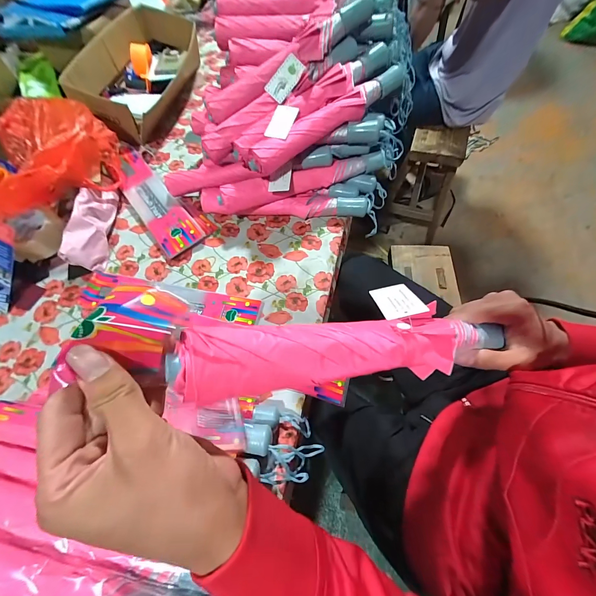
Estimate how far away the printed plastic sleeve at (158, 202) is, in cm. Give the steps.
Opposite edges: (121, 150), (207, 236)
Actual size ≈ 27.0 cm
Size in pixels = √((207 − 121)² + (236 − 150)²) = 122 px
Focal length ≈ 290 px
Distance from the camera = focal length × actual size / size in pixels = 290 × 27.0 / 122 = 64.2 cm
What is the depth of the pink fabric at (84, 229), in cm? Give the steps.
Opposite edges: (108, 191), (88, 270)
Actual size ≈ 16.8 cm
Size in pixels = √((108 − 88)² + (270 − 191)²) = 81 px
Distance from the camera = focal length × actual size / size in pixels = 290 × 16.8 / 81 = 60.1 cm
